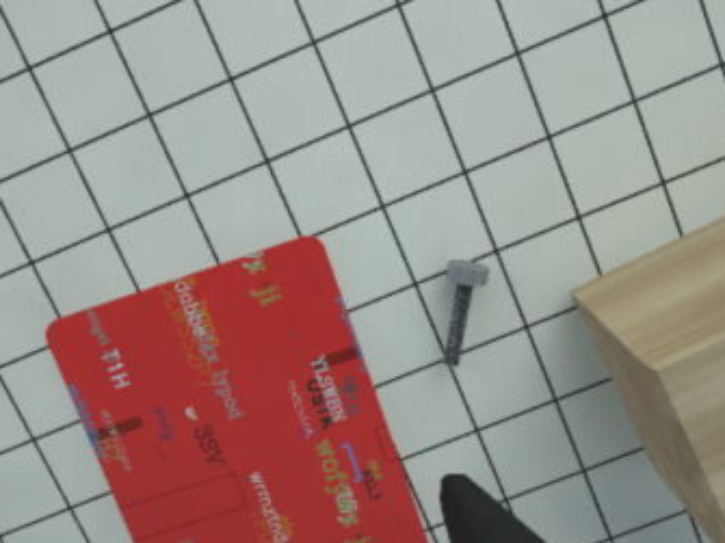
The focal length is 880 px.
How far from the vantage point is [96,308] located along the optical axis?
15.6cm

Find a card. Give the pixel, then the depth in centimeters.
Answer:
(254, 470), 16.7 centimeters

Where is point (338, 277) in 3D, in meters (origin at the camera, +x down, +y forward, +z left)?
(0.001, 0.159, 0.004)

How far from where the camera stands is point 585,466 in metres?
0.172

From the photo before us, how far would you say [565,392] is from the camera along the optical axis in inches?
6.60

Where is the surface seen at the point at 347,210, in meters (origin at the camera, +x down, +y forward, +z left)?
(-0.011, 0.156, 0.003)

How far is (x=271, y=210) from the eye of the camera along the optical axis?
15.5cm

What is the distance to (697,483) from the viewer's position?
135 mm

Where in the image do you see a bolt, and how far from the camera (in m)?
[464,282], 0.153 m

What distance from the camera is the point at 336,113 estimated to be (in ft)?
0.494

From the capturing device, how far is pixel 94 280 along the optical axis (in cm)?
15.6

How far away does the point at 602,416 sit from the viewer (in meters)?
0.169
